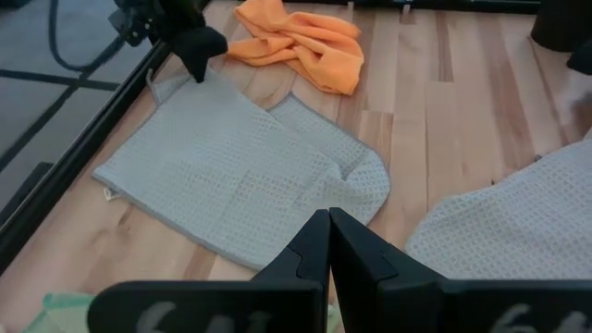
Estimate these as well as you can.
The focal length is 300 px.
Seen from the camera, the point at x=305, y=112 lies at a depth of 43.5cm.
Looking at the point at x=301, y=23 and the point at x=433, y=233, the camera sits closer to the point at x=433, y=233.
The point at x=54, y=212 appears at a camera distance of 36.4cm.
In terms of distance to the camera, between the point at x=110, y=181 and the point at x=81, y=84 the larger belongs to the point at x=81, y=84.
